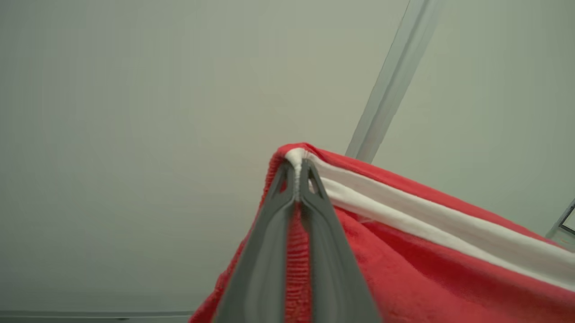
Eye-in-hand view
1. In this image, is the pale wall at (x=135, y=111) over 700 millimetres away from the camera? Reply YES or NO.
NO
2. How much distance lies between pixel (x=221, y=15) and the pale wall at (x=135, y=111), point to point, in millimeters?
188 millimetres
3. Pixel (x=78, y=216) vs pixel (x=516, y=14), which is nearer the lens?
pixel (x=78, y=216)
